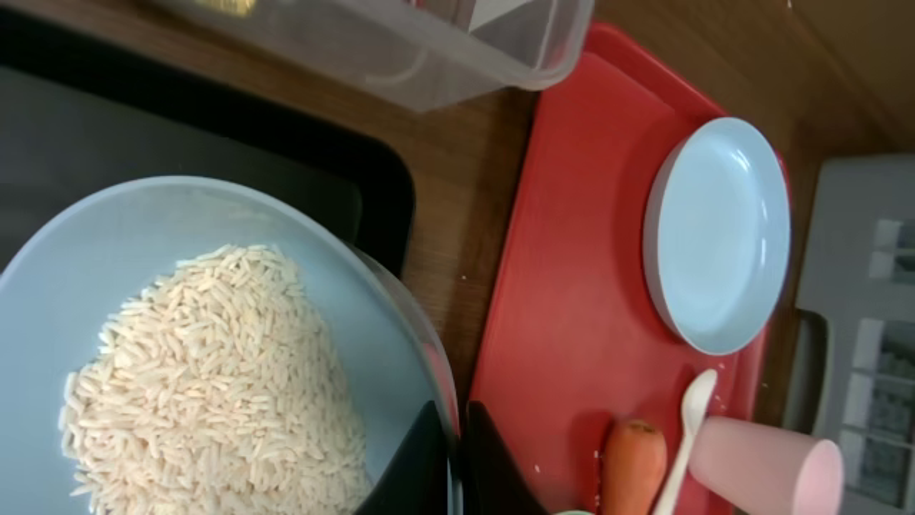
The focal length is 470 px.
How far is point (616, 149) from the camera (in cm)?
32.2
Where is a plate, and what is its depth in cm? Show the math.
Location: (716, 241)
Endpoints: (716, 119), (716, 354)
Size in the image = 354 − 119 = 235 px
Real size ≈ 18.1 cm
Distance from the camera = focal length × real size / size in the image = 470 × 18.1 / 235 = 36.2 cm
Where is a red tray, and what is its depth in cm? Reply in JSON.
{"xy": [586, 364], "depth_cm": 31.3}
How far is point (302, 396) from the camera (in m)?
0.131
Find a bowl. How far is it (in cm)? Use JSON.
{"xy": [157, 221], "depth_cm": 11.5}
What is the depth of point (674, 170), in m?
0.324
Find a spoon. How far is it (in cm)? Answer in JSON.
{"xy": [696, 395], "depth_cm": 36.1}
